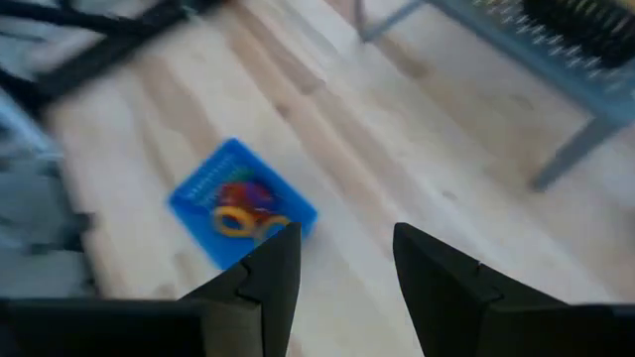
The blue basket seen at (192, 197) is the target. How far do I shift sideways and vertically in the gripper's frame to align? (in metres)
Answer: 0.171 metres left / 0.109 metres down.
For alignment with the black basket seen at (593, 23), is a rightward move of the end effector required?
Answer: Yes.
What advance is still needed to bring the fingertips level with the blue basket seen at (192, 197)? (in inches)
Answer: About 10.9 inches.
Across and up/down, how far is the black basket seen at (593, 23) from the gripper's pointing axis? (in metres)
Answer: 0.191 metres right / 0.080 metres up.
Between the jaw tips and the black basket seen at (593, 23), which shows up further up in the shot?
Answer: The black basket seen at (593, 23).
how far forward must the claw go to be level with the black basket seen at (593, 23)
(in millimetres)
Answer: About 166 millimetres.
